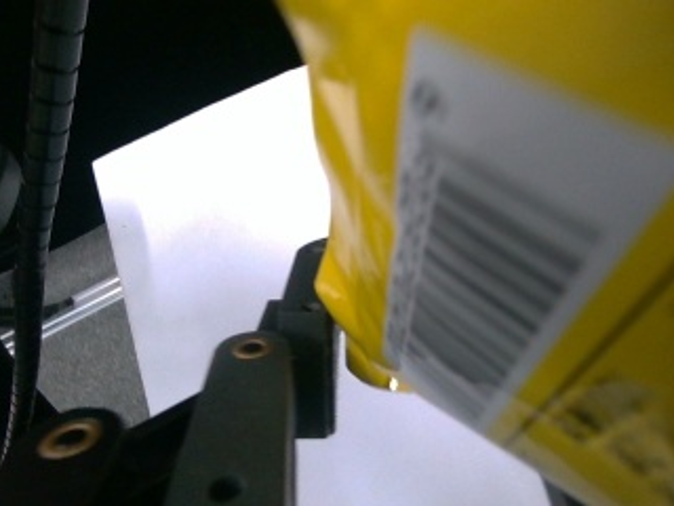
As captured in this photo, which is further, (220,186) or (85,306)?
(85,306)

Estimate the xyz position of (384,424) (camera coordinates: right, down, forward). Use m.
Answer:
(0.020, 0.073, 0.195)

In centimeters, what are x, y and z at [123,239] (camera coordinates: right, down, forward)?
(-14.4, -0.9, 31.6)

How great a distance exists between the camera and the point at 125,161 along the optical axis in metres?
0.375

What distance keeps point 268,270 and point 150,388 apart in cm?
8.6

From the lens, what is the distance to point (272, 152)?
337 mm

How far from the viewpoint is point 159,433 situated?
2.80 inches

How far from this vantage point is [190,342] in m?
0.249

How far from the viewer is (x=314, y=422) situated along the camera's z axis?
8.5cm

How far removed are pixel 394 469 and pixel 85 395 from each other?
113.3 cm

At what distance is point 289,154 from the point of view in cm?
33.0

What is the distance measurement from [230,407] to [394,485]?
13.7 centimetres

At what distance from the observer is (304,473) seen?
0.191 metres

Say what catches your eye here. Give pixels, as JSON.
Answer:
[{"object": "bag", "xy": [546, 211]}]

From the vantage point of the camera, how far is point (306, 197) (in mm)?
298

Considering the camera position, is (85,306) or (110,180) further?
(85,306)

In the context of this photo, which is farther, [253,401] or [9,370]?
[9,370]

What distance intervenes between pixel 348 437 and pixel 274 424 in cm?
14.3
